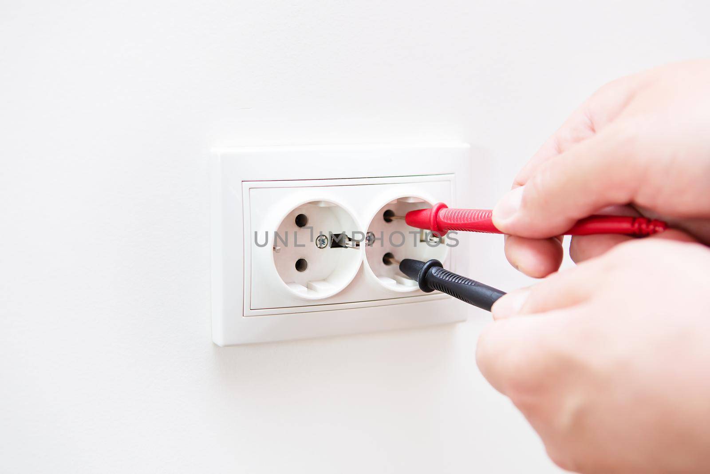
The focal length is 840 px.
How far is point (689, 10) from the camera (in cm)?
42.5
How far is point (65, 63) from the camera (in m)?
0.327
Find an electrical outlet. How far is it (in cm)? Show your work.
Pixel: (329, 239)
Endpoints: (214, 267), (469, 201)
Size in pixels = √((469 - 214)² + (267 - 201)²) = 263 px
Real size ≈ 11.5 cm
Depth = focal length · real size / size in pixels = 840 · 11.5 / 263 = 36.7 cm
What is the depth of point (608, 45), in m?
0.412
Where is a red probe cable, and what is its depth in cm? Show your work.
Pixel: (486, 224)
Endpoints: (404, 217), (667, 226)
Size in pixels = √((667 - 404)² + (226 - 217)²) = 263 px
Real size ≈ 10.3 cm
Depth = focal length · real size / size in pixels = 840 · 10.3 / 263 = 32.9 cm
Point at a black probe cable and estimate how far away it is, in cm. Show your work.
Pixel: (446, 282)
Endpoints: (383, 258), (495, 300)
Size in pixels = √((495 - 383)² + (300 - 258)²) = 120 px
Real size ≈ 5.1 cm
Depth = focal length · real size / size in pixels = 840 · 5.1 / 120 = 35.7 cm
